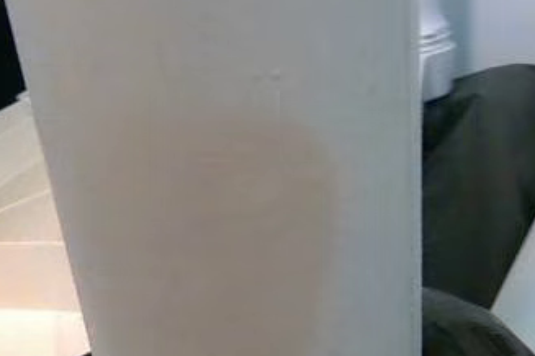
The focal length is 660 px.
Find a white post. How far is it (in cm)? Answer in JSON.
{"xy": [218, 35], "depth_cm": 5.3}
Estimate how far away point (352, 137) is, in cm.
5.7
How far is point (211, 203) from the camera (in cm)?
5.8
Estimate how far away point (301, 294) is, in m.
0.060
